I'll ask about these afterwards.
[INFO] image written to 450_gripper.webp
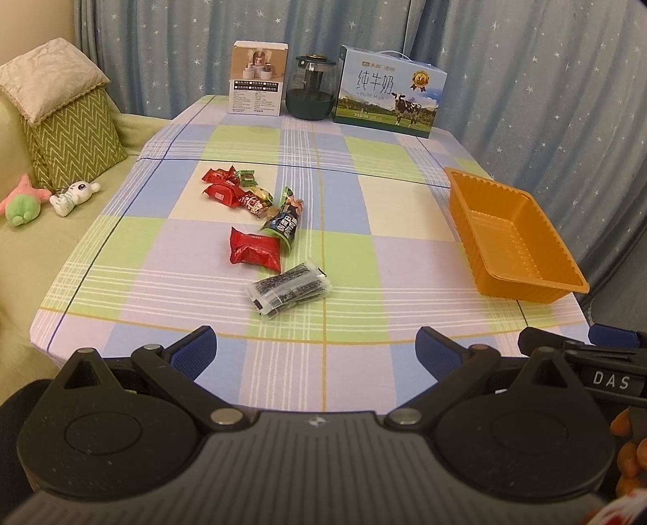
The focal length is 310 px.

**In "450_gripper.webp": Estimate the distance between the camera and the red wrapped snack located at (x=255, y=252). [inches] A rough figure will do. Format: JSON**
{"value_in": 14}

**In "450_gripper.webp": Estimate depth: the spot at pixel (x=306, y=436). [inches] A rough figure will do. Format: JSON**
{"value_in": 2}

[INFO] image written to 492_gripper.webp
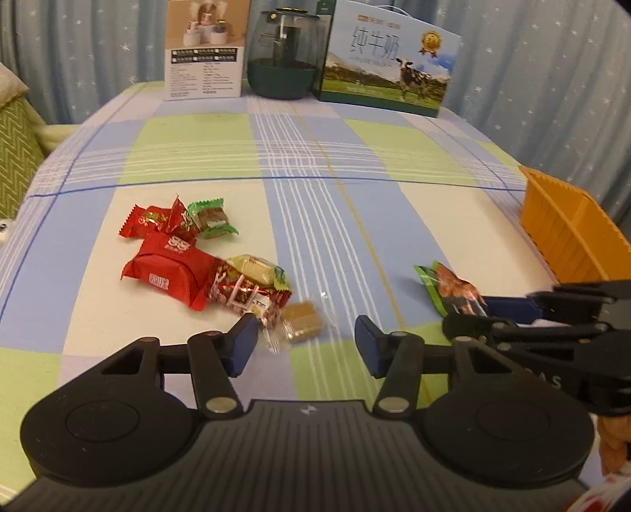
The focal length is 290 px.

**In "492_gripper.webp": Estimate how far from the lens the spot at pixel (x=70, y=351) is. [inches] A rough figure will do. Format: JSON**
{"value_in": 5}

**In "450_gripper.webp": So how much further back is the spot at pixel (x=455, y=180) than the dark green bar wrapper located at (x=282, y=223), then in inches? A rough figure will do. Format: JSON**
{"value_in": 5}

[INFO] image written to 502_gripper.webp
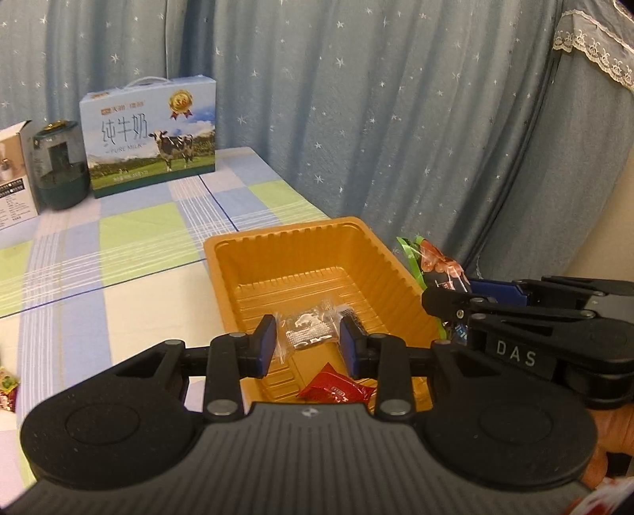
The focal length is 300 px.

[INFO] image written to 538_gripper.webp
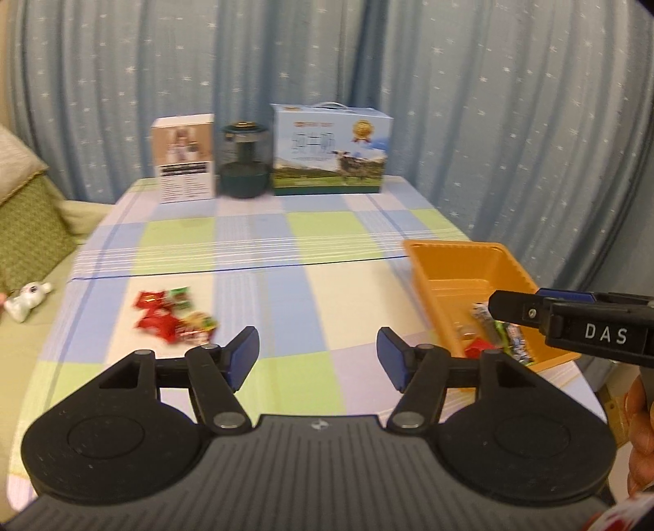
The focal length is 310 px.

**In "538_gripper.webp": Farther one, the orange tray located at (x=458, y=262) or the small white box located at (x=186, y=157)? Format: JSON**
{"value": "small white box"}

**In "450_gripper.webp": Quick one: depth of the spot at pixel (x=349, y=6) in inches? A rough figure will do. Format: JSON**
{"value_in": 30}

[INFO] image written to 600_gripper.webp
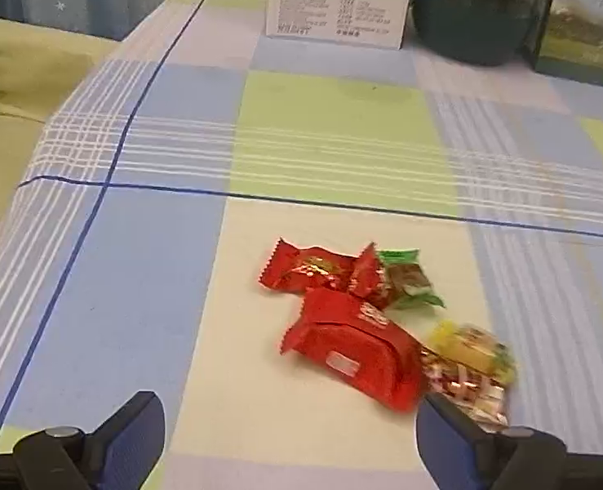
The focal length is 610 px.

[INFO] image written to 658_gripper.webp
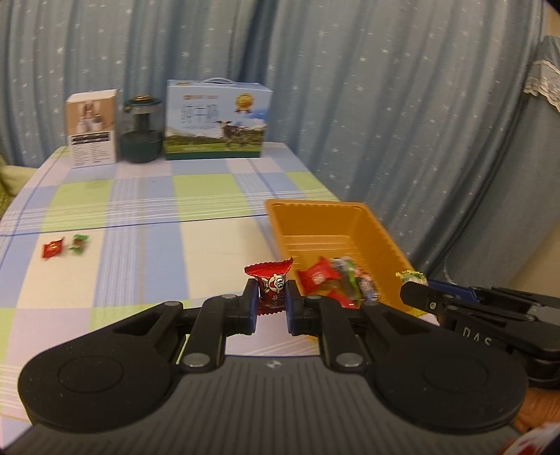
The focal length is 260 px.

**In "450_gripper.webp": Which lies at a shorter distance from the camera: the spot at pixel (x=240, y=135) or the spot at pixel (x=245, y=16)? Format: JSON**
{"value": "spot at pixel (x=240, y=135)"}

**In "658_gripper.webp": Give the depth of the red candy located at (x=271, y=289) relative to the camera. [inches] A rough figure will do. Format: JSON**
{"value_in": 6}

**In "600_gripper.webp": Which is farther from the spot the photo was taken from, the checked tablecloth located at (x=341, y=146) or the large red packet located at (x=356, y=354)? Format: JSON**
{"value": "checked tablecloth"}

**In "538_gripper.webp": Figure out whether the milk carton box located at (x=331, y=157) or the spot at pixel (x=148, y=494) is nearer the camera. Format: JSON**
{"value": "spot at pixel (x=148, y=494)"}

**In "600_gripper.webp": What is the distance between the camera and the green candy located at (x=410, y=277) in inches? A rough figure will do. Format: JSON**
{"value_in": 12}

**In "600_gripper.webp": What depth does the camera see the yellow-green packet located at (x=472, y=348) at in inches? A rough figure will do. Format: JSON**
{"value_in": 11}

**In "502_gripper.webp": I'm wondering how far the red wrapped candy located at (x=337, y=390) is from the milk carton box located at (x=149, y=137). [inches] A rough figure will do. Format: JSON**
{"value_in": 21}

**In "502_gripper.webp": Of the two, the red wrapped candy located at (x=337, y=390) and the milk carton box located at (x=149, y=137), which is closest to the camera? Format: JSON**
{"value": "red wrapped candy"}

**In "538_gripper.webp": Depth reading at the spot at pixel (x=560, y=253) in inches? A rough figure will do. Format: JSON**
{"value_in": 38}

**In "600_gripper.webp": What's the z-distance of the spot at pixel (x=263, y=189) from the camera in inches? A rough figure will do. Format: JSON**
{"value_in": 15}

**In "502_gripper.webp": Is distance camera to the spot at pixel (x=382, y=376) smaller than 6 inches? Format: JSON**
{"value": true}

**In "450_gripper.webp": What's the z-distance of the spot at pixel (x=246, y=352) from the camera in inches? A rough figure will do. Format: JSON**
{"value_in": 11}

